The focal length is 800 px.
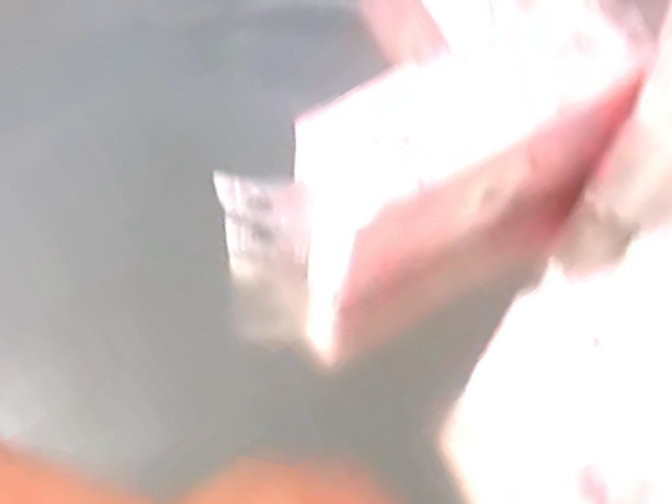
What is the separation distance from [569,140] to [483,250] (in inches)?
4.84

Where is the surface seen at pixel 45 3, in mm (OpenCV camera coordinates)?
(-284, -243, 781)

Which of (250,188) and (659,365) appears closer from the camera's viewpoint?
(659,365)

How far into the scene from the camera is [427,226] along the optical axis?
55.9 centimetres

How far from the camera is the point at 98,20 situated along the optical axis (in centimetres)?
80.9

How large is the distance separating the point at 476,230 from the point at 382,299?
9.0 centimetres

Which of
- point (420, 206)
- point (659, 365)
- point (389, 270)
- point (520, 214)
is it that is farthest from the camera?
point (520, 214)

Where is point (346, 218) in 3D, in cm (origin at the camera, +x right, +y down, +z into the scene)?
(0.7, -2.1, 50.4)

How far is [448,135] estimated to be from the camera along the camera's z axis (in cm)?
51.8

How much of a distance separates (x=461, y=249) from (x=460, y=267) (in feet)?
0.114

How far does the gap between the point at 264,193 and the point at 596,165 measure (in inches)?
10.43

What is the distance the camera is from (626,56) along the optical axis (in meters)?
0.558

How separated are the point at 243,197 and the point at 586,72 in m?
0.247

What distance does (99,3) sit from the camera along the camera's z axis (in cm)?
80.3

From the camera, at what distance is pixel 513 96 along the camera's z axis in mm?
533

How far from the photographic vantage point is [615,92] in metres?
0.545

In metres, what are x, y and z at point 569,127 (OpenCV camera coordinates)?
(0.162, -0.087, 0.558)

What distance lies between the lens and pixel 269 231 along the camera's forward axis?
0.566 metres

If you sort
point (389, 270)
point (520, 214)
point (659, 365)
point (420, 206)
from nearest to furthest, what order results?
point (659, 365)
point (420, 206)
point (389, 270)
point (520, 214)

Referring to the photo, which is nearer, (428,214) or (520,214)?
(428,214)

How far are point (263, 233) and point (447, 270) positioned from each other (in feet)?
0.562

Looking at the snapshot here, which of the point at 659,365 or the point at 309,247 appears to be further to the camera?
the point at 309,247

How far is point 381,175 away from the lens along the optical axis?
1.635 ft
